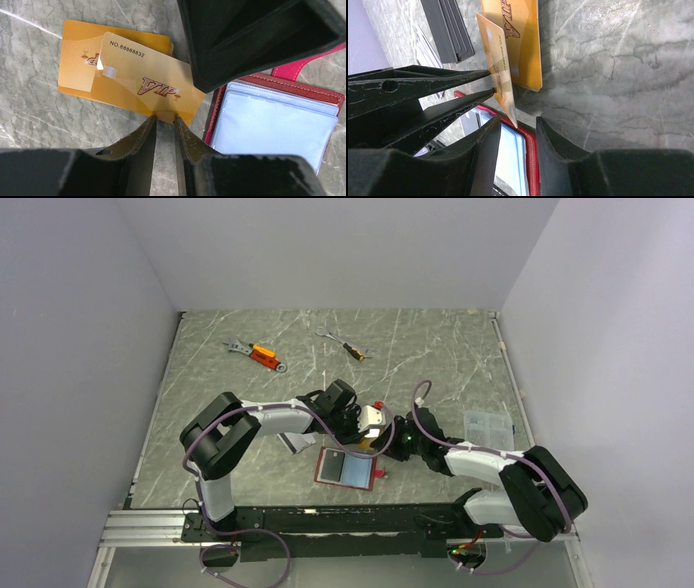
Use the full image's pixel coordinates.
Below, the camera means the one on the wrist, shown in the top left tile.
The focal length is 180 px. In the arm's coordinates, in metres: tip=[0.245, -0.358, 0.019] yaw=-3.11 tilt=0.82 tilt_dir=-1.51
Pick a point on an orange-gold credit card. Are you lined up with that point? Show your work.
Orange-gold credit card: pixel (138, 81)
Spot straight below the gripper: (165, 119)
Error right in the picture ≈ -0.019 m
Error up in the picture ≈ 0.032 m
Picture right, in the arm's axes = (cos(yaw), sin(yaw)) = (cos(-3.11), sin(-3.11)) = (-1.000, -0.032)
Picture up, in the arm's axes = (-sin(yaw), cos(yaw)) = (0.032, -1.000)
Move = error right * picture right + error up * picture up = -0.019 * (-1.000, -0.032) + 0.032 * (0.032, -1.000) = (0.020, -0.031) m
New position = tip + move = (0.245, -0.358) + (0.020, -0.031) = (0.265, -0.389) m
Distance to move = sqrt(0.020^2 + (-0.031)^2) = 0.037 m
Lined up (within 0.02 m)? 0.037 >= 0.02, so no
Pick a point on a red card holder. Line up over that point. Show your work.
Red card holder: pixel (273, 130)
Spot straight below the gripper: (165, 119)
Error right in the picture ≈ 0.090 m
Error up in the picture ≈ -0.007 m
Picture right, in the arm's axes = (cos(yaw), sin(yaw)) = (cos(-3.11), sin(-3.11)) = (-1.000, -0.032)
Picture up, in the arm's axes = (-sin(yaw), cos(yaw)) = (0.032, -1.000)
Move = error right * picture right + error up * picture up = 0.090 * (-1.000, -0.032) + (-0.007) * (0.032, -1.000) = (-0.090, 0.004) m
New position = tip + move = (0.245, -0.358) + (-0.090, 0.004) = (0.155, -0.354) m
Distance to move = sqrt((-0.090)^2 + 0.004^2) = 0.090 m
Lined up already (within 0.02 m)? 0.090 >= 0.02, so no
